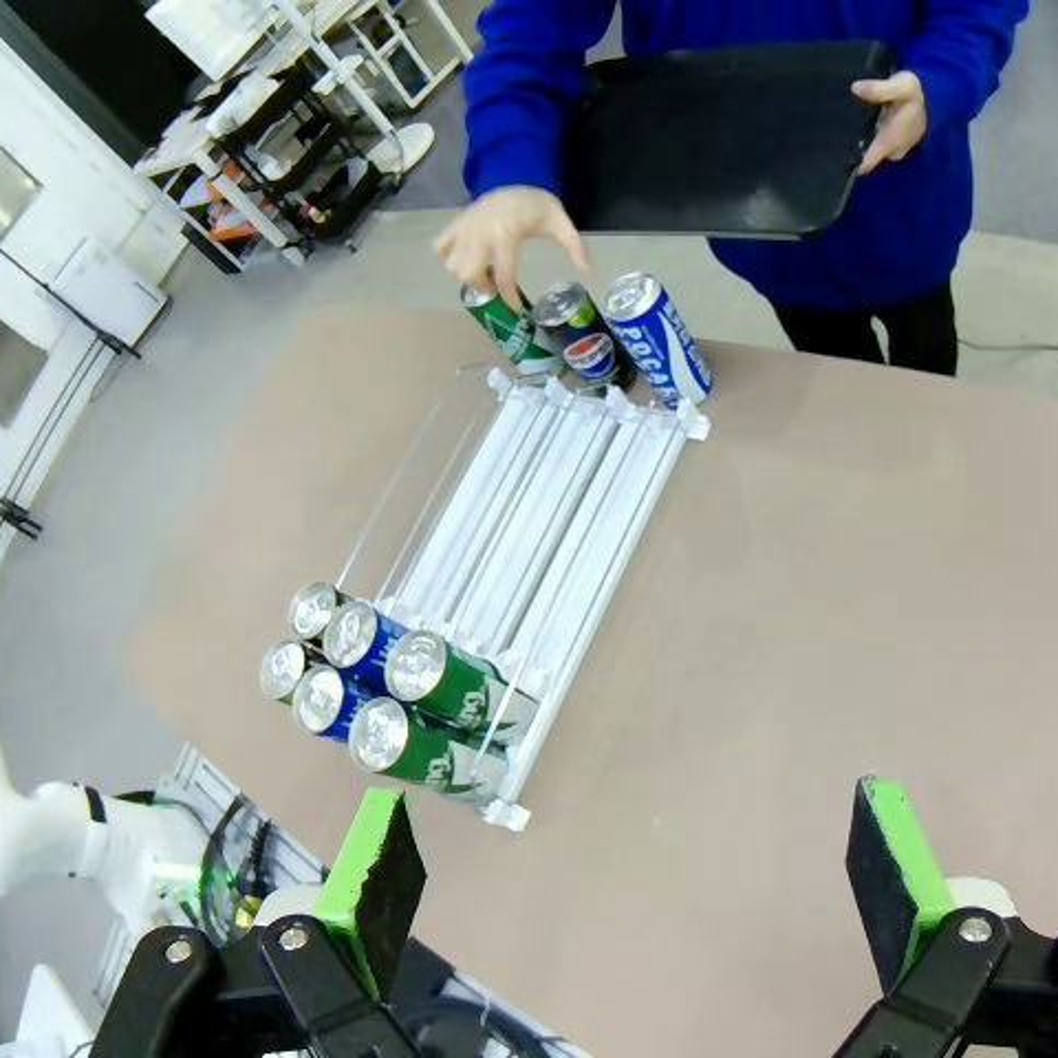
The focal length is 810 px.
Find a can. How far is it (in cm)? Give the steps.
Position in the image: (642, 314)
Edges: (633, 356), (684, 325)
Span in pixels = √((684 − 633)² + (356 − 325)²) = 60 px
Physical span ≈ 5.0 cm
Depth = focal length × physical span / span in pixels = 810 × 5.0 / 60 = 67.5 cm
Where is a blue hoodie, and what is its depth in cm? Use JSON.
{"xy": [893, 247], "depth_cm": 87.1}
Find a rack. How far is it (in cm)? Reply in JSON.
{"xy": [497, 545], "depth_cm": 72.5}
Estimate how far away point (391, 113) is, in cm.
310.0
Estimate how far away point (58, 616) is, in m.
2.58
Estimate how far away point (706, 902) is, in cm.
52.7
